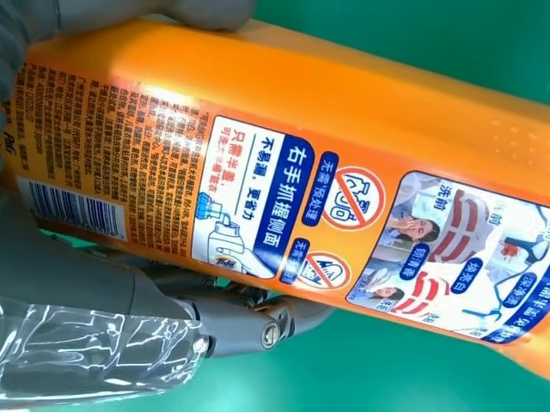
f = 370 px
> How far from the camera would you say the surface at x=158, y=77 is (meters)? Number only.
0.116
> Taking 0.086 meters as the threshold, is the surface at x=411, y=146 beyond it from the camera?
yes
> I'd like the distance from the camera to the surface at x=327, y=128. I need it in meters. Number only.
0.116
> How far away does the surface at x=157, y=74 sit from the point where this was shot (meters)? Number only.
0.116
